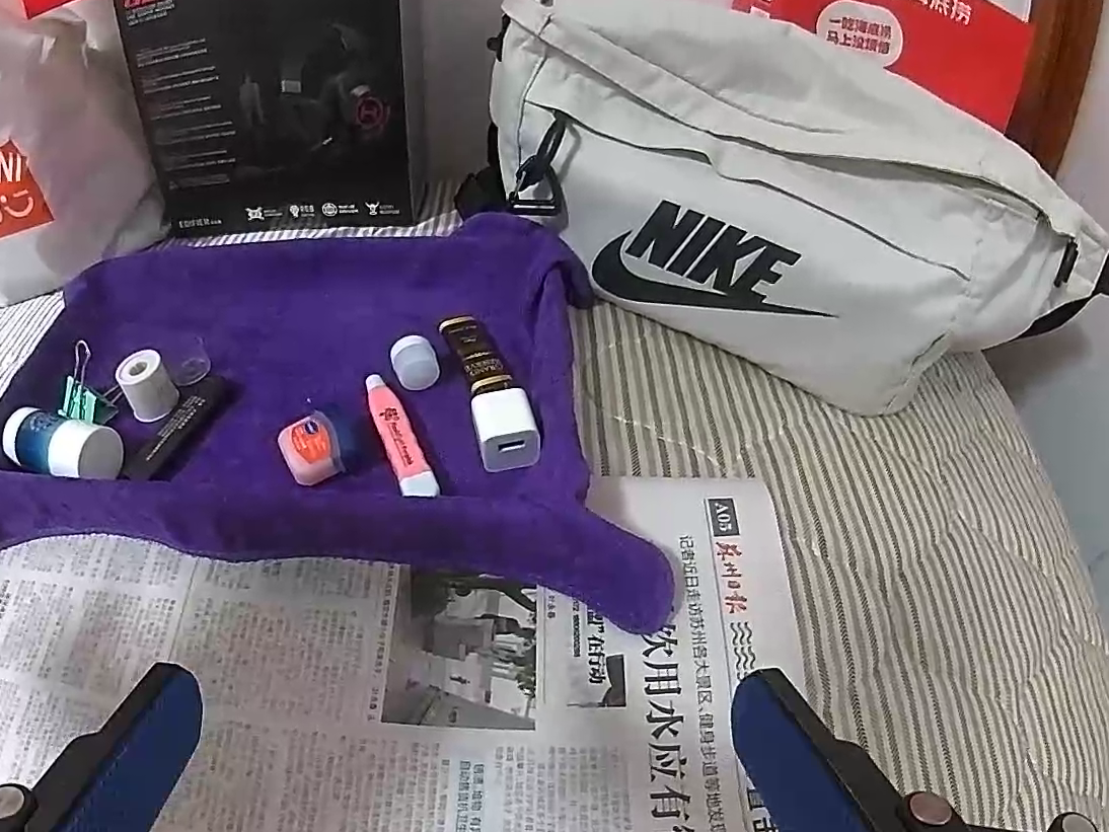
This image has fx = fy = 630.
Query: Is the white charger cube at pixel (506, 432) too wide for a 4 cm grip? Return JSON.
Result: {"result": false}
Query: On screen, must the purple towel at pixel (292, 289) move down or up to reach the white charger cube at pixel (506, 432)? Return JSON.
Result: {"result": "down"}
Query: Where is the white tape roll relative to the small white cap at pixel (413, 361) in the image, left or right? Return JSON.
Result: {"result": "left"}
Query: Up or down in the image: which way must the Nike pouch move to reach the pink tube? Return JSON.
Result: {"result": "down"}
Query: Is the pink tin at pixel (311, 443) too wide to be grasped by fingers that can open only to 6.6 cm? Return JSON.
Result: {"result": false}
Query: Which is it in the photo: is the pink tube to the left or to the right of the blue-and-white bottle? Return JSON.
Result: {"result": "right"}
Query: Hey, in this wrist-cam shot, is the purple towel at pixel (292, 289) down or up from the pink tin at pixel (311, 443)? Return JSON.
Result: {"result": "up"}
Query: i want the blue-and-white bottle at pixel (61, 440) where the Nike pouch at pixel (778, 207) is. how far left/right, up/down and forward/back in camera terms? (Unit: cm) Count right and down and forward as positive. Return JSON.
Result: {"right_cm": 37.4, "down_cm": -12.3, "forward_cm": 0.0}
